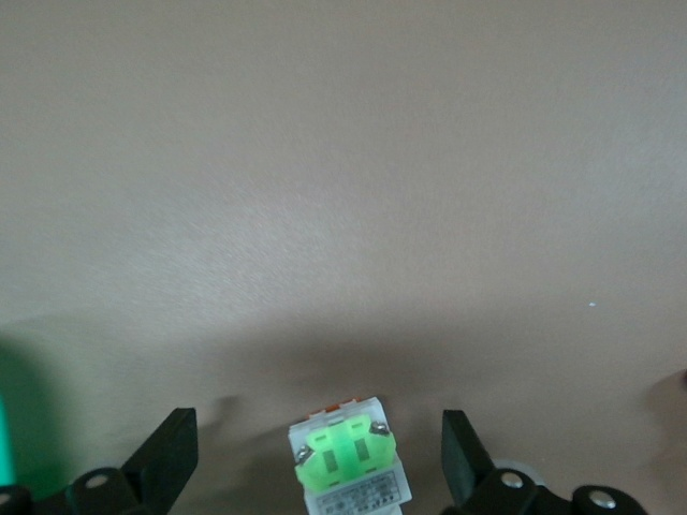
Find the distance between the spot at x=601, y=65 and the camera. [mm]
203 millimeters
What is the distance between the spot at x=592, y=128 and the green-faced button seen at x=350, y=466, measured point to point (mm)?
189 millimeters
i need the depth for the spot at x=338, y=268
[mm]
181 millimeters
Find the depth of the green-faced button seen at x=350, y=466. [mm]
156 millimeters
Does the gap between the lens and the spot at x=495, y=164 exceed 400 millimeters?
no
